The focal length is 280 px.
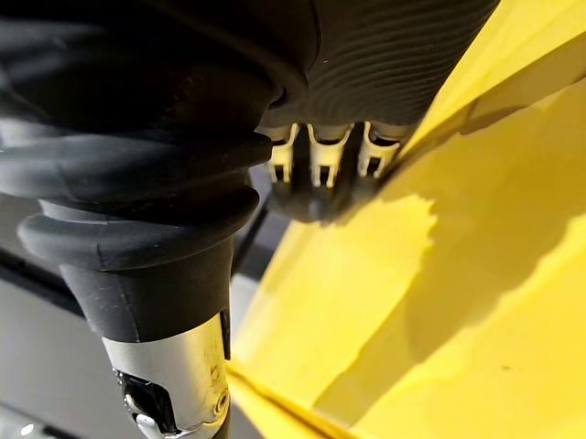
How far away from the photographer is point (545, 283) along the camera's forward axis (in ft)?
0.29

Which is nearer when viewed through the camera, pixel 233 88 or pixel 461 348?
pixel 233 88

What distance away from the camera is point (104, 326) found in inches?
2.42

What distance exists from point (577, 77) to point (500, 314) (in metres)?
0.08

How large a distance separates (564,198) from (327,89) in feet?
0.26

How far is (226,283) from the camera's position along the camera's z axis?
7.3 cm

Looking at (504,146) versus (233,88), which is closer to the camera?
(233,88)

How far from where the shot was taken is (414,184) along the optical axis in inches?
4.80

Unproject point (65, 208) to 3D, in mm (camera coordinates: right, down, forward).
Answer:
(-41, -4, 52)

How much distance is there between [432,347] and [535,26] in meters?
0.12

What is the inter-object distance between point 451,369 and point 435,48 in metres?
0.10

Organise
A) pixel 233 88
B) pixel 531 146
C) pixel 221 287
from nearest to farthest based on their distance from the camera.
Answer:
1. pixel 233 88
2. pixel 221 287
3. pixel 531 146

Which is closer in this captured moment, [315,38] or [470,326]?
[315,38]

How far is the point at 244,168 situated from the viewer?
6.4 centimetres

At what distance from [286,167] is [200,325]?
0.262 feet

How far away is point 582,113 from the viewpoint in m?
0.08

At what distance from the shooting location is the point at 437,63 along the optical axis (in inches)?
2.69

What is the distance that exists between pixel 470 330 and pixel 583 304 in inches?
1.46

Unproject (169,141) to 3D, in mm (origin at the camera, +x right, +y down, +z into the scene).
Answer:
(-20, -15, 48)

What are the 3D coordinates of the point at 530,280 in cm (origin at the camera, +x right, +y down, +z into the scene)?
(8.3, 1.7, 9.3)

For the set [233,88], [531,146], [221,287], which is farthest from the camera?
[531,146]

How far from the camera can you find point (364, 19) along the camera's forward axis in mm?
53

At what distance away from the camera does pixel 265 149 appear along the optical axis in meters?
0.07
